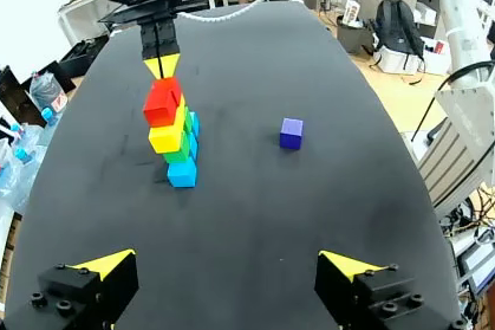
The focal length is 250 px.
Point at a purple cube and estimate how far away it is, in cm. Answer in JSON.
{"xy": [291, 135], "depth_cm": 33.1}
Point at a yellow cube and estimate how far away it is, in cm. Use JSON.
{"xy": [164, 140], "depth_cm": 28.5}
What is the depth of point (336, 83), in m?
0.425
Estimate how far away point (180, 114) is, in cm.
31.1
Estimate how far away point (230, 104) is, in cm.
42.5
